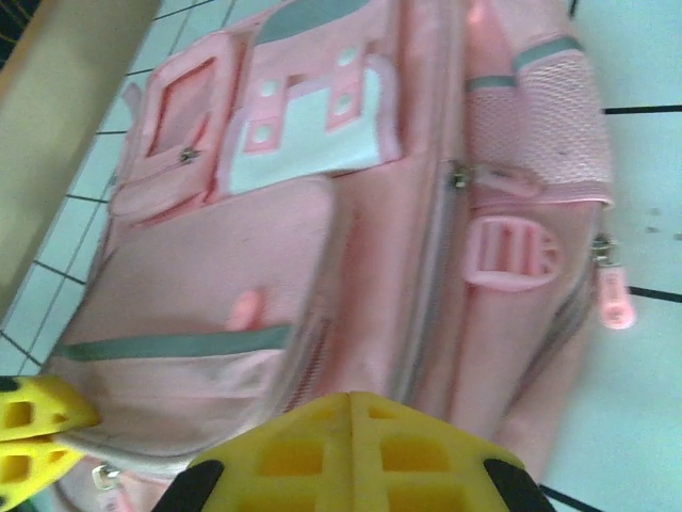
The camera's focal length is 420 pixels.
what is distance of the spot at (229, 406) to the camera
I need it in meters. 0.153 m.
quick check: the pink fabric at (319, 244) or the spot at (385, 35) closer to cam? The pink fabric at (319, 244).
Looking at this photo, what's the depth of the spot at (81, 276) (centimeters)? 48.6 cm.
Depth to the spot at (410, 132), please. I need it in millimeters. 203 mm.
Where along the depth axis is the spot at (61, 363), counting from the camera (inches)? 9.3 in.
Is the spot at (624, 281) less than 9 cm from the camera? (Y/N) N.
